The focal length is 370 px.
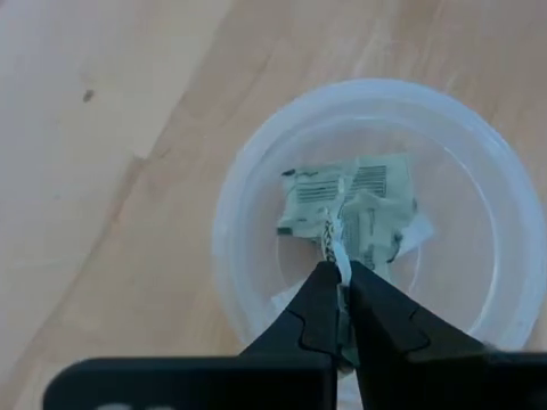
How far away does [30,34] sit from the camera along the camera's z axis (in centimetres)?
17.8

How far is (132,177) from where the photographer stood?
168 millimetres

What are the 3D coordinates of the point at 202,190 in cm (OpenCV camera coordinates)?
(-3.1, -0.6, 16.8)

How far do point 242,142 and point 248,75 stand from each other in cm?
3.4

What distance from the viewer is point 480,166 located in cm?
17.0

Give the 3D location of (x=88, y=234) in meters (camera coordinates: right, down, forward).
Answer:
(-0.079, 0.012, 0.164)

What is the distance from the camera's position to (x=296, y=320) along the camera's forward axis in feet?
0.228

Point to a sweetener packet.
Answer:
[335, 228]

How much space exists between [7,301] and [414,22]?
0.226 meters

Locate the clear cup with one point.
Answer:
(377, 216)

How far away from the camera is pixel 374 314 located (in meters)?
0.071

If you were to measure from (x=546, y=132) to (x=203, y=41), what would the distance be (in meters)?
0.176

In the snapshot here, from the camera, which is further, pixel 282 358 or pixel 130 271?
pixel 130 271

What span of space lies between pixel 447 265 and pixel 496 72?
0.104 metres

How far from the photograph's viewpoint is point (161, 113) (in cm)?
17.3

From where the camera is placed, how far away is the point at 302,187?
0.149m

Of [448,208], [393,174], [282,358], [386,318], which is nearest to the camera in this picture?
[282,358]

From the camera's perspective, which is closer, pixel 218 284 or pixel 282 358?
pixel 282 358

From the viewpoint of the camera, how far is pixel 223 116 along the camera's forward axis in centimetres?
17.4
